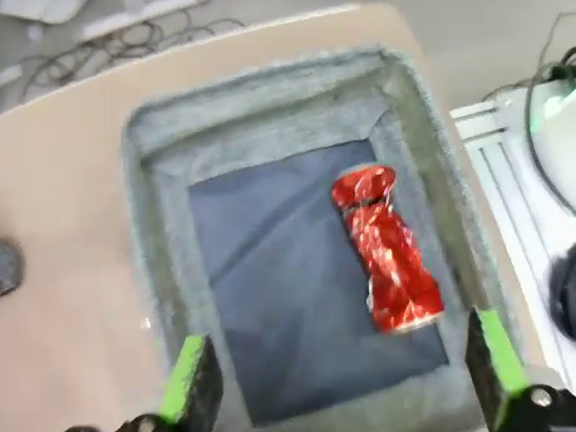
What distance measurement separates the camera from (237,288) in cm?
34.9

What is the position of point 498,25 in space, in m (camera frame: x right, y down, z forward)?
(0.765, -0.704, 1.444)

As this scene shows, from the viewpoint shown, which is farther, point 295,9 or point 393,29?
point 295,9

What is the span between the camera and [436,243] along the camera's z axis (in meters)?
0.351

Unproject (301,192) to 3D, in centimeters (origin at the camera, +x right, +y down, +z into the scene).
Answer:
(1.1, -1.9, 36.8)

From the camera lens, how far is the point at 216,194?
0.366 meters

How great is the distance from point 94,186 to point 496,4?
1.650m

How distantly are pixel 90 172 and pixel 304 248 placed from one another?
202 mm

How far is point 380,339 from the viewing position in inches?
13.31

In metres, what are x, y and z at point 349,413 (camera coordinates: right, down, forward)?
(0.045, 0.150, 0.319)

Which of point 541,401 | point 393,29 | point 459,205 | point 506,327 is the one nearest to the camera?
point 541,401

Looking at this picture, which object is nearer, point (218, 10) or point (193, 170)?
point (193, 170)

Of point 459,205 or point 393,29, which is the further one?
point 393,29

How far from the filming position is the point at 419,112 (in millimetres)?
324

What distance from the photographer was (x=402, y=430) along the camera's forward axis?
0.305 metres

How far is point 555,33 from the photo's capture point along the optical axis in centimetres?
143.9

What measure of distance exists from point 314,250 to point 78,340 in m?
0.213

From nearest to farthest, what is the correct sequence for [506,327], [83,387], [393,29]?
[506,327]
[83,387]
[393,29]

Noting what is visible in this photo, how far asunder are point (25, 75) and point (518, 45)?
1769mm

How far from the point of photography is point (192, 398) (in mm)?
114

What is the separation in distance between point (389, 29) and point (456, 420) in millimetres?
358

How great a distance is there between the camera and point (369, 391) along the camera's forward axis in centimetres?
32.6

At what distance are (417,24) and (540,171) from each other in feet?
3.687
